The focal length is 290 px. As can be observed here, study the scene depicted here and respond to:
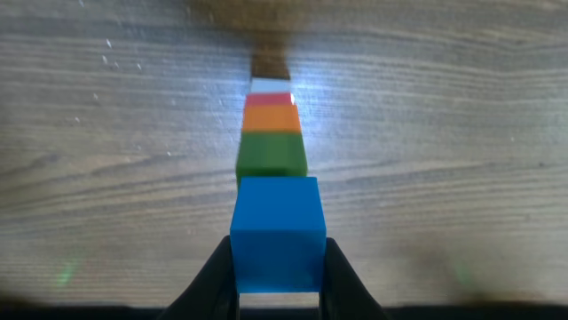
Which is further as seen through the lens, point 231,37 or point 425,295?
point 425,295

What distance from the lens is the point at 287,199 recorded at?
0.089 meters

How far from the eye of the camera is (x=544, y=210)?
26.5cm

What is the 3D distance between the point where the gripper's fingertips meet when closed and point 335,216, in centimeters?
16.7

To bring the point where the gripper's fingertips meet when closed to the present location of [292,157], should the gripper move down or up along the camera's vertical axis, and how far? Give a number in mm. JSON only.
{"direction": "up", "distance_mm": 32}

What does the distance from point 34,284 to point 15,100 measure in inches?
8.28

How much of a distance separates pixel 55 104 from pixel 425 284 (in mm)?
377

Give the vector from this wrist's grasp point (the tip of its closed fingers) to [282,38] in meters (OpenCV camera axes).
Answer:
(0.000, -0.106, 0.078)

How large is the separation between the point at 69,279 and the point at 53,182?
12.6 cm

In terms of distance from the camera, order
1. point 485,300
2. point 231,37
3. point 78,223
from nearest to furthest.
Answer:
1. point 231,37
2. point 78,223
3. point 485,300

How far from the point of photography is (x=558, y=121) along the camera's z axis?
0.704 ft

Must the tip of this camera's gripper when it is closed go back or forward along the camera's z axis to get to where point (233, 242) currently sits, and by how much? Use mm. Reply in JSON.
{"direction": "back", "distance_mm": 21}

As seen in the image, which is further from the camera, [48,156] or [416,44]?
[48,156]

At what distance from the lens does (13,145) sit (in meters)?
0.209

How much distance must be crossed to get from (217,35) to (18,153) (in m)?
0.175

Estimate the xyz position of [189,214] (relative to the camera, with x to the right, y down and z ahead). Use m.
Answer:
(-0.081, 0.045, 0.251)

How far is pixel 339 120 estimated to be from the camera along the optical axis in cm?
20.8

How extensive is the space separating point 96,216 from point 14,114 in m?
0.097

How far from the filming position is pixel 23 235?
25.7cm

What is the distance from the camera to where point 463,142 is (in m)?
0.221

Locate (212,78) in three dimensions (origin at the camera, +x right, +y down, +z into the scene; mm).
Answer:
(-46, -55, 189)

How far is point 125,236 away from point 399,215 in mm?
249

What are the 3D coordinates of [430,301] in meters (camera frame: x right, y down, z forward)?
(0.173, 0.162, 0.337)

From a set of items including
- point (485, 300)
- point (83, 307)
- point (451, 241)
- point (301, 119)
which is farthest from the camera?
point (485, 300)

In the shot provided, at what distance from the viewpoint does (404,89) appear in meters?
0.197

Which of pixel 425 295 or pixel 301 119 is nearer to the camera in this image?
pixel 301 119

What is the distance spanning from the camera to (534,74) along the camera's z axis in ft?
0.638
